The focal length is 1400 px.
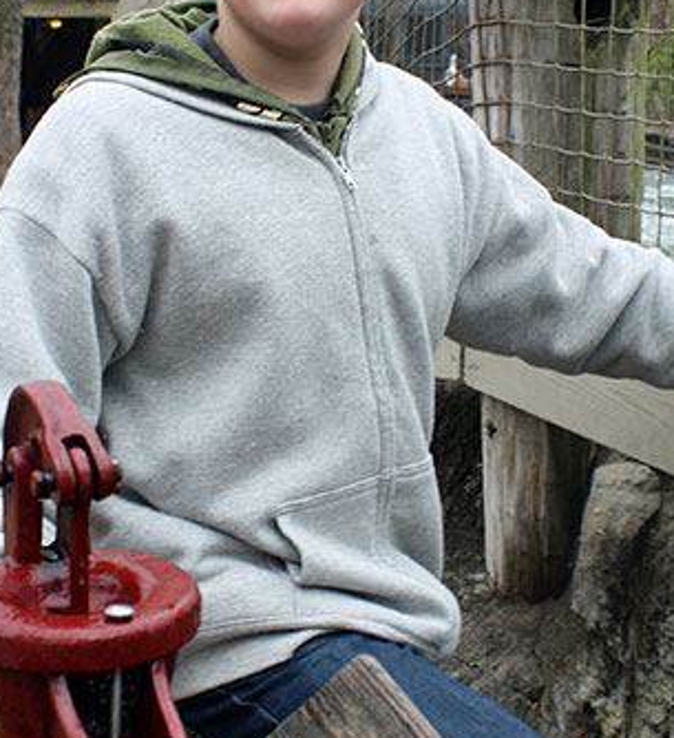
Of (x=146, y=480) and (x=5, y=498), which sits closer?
(x=5, y=498)

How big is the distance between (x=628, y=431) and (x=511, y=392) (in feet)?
1.40

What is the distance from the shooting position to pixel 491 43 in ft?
9.46

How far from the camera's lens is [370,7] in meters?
3.83

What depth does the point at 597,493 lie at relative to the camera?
8.89ft

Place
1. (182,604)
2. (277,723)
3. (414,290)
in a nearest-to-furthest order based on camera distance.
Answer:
1. (182,604)
2. (277,723)
3. (414,290)

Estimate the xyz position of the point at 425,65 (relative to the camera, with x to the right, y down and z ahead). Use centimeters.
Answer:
(22, -77, 355)

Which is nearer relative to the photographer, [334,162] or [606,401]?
[334,162]

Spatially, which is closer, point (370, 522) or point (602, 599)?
point (370, 522)

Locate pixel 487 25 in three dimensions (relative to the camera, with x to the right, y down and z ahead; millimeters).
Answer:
(310, -709, 2886)

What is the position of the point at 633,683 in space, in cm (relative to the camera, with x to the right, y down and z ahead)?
(56, 59, 263)

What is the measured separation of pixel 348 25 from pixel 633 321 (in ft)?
2.07

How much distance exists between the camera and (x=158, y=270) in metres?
1.67

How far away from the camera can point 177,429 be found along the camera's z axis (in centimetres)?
165

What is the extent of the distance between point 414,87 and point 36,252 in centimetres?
72

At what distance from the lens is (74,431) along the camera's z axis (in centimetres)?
111

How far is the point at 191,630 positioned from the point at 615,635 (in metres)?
1.73

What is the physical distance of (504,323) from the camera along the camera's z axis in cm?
210

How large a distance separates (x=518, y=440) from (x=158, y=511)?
5.08 feet

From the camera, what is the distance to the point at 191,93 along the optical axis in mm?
1751

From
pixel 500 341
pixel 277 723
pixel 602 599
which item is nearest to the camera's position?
pixel 277 723

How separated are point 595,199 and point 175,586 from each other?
189 cm

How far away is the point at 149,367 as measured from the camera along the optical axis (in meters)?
1.69
